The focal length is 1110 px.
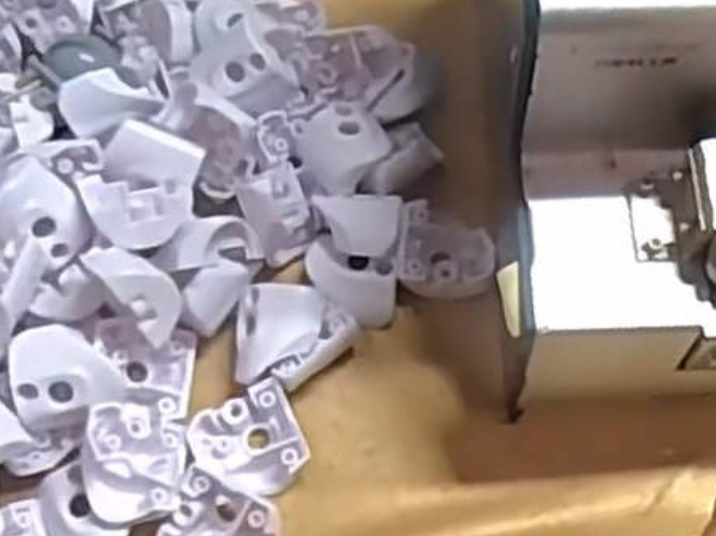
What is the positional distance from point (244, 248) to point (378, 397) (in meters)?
0.07

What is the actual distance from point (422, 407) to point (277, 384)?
48mm

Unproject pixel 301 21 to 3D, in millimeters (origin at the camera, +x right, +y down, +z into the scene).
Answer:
(-21, -94, 422)

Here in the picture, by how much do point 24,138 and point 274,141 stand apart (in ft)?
0.27

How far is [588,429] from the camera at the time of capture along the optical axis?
355 millimetres

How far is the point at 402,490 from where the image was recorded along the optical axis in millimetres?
355

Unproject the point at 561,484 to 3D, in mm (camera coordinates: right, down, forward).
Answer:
(65, 69, 350)

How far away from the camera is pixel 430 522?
1.142 ft

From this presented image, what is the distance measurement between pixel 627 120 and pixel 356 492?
14.4 cm

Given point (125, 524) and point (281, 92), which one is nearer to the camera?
point (125, 524)

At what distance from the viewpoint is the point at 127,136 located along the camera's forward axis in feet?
1.26

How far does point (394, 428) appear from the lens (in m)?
0.36

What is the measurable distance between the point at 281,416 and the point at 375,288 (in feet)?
0.17

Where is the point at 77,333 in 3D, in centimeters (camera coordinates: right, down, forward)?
(-8.6, 2.0, 35.8)

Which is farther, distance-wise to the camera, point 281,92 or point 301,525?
point 281,92

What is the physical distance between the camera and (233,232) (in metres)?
0.36

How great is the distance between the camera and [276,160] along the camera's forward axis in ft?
1.29

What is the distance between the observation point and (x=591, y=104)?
0.32m

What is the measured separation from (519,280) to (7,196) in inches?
6.61

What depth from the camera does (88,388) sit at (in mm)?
349
